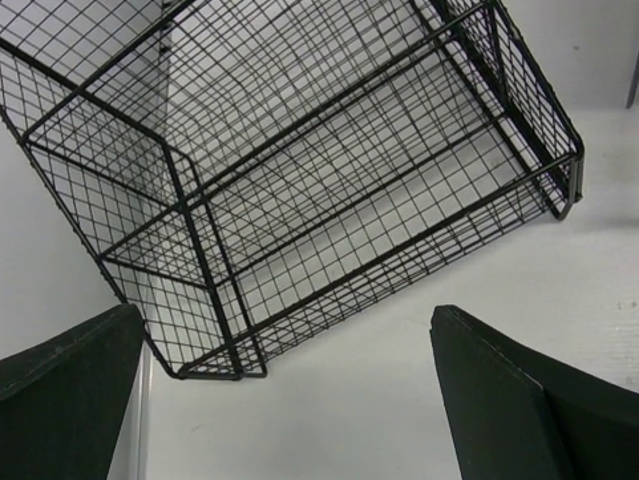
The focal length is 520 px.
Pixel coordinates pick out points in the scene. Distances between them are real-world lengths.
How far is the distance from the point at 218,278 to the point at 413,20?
0.884 ft

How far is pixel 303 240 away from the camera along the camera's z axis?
426 millimetres

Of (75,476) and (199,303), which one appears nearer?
(75,476)

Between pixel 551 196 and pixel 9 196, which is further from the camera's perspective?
pixel 9 196

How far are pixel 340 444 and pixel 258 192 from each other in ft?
0.709

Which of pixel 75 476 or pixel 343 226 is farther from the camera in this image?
pixel 343 226

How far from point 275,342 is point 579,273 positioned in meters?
0.222

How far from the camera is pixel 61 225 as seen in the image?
519 millimetres

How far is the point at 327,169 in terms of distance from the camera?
1.412 ft

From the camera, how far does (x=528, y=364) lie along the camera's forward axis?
9.5 cm

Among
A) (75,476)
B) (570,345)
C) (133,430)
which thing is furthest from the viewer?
(133,430)

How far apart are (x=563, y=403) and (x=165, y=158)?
42.3cm

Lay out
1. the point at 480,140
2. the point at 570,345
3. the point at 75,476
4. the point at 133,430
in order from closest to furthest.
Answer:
the point at 75,476 → the point at 570,345 → the point at 480,140 → the point at 133,430

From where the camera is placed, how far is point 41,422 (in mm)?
92

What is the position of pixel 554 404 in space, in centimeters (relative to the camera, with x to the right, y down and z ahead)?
(3.5, 2.5, 7.8)

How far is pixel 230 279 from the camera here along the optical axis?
44.3 cm

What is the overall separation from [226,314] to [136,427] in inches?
5.20

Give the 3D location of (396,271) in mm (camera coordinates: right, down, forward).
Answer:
(56, 24, 385)

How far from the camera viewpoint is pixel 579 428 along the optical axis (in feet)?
0.227

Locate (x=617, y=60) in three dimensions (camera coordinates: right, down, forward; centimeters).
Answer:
(20.2, -12.2, 35.9)

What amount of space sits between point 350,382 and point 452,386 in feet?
0.854

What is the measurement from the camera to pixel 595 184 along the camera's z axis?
344 millimetres

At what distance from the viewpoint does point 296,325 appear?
0.407 meters
